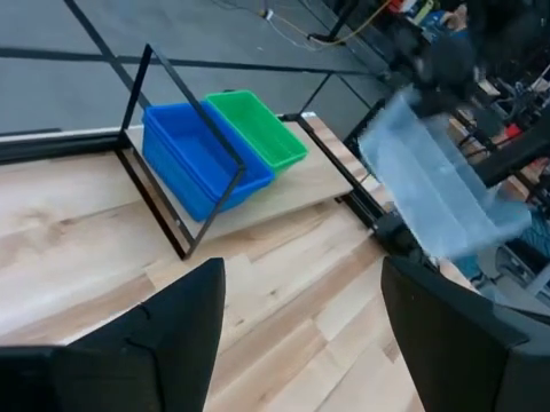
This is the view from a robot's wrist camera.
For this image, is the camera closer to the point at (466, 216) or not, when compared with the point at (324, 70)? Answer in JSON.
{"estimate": true}

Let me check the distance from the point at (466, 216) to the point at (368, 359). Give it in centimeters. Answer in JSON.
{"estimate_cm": 27.5}

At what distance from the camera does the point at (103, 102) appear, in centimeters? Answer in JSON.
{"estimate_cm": 193.2}

